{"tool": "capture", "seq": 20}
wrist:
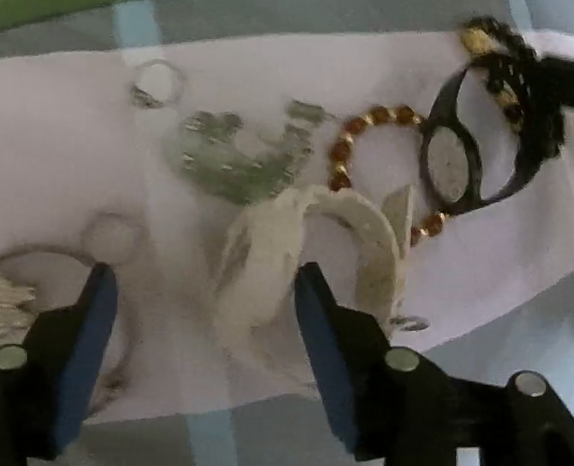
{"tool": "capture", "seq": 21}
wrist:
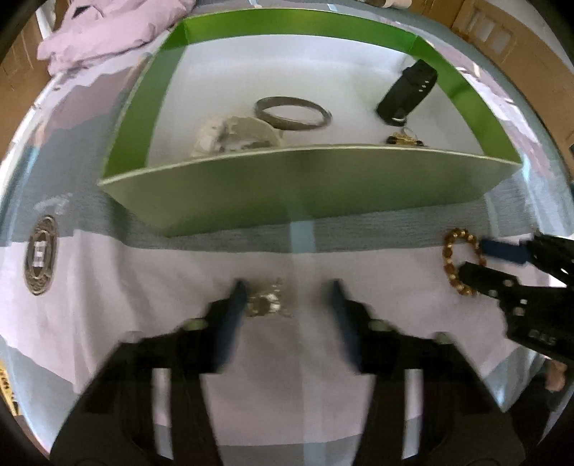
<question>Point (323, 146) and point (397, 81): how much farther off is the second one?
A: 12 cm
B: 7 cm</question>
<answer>B: 7 cm</answer>
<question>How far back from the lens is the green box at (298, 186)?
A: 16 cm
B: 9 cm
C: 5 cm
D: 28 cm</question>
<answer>B: 9 cm</answer>
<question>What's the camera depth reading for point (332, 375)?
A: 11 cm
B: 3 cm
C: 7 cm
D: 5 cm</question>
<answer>A: 11 cm</answer>
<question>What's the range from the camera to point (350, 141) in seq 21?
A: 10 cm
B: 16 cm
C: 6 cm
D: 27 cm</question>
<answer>B: 16 cm</answer>
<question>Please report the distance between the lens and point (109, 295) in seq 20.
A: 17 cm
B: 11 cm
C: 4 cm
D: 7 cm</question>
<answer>B: 11 cm</answer>
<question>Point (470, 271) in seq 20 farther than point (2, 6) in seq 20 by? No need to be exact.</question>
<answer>6 cm</answer>
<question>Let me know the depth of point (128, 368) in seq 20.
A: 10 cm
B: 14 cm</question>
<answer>B: 14 cm</answer>
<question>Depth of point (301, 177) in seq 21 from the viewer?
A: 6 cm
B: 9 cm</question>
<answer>B: 9 cm</answer>
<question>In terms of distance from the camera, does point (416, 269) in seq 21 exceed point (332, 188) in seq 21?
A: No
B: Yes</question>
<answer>B: Yes</answer>
